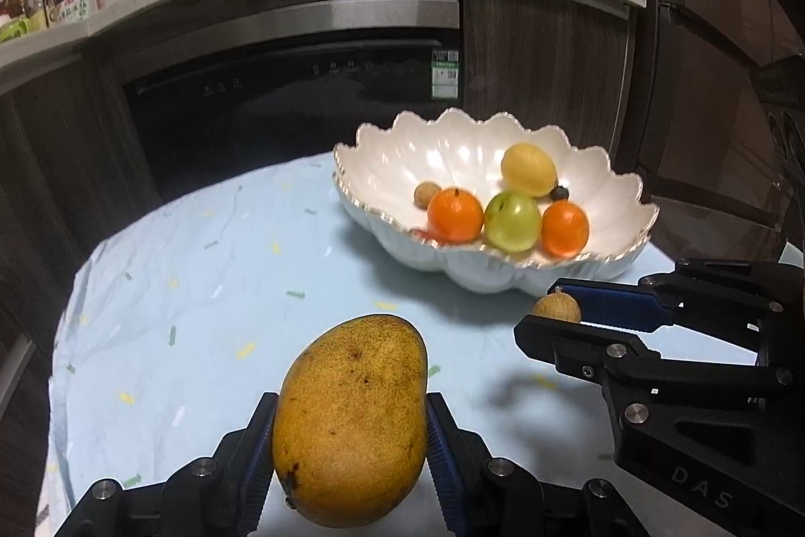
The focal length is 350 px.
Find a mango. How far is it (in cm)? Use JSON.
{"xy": [350, 413], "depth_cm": 9.2}
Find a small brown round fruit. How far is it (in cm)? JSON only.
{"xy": [556, 305], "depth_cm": 12.3}
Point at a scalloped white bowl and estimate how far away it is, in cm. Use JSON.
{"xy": [379, 174], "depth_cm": 31.4}
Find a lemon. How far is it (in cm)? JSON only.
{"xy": [528, 171], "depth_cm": 29.0}
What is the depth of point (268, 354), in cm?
22.1
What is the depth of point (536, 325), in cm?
12.0
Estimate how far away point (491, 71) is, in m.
0.43
